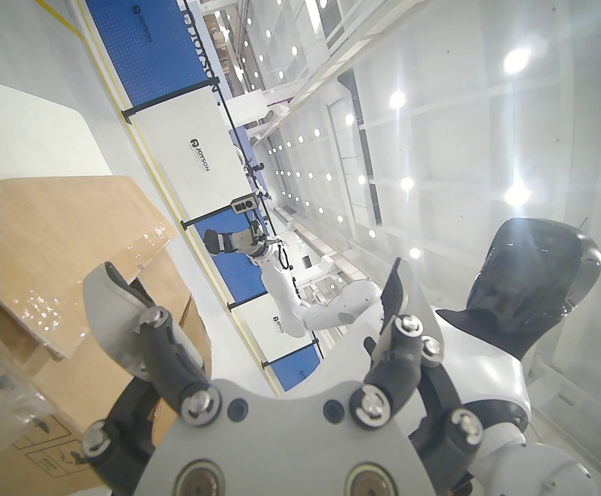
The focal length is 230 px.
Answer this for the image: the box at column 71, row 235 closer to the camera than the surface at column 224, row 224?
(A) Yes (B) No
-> (A) Yes
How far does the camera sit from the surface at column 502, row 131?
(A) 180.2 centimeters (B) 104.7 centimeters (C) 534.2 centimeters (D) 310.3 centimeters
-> (D) 310.3 centimeters
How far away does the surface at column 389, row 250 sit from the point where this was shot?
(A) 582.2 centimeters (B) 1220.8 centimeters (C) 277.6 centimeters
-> (A) 582.2 centimeters
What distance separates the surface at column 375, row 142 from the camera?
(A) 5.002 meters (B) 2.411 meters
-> (A) 5.002 meters
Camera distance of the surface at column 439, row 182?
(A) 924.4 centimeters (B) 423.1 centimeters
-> (B) 423.1 centimeters
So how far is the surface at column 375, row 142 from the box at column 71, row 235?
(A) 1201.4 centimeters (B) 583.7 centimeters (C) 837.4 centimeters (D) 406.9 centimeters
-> (B) 583.7 centimeters
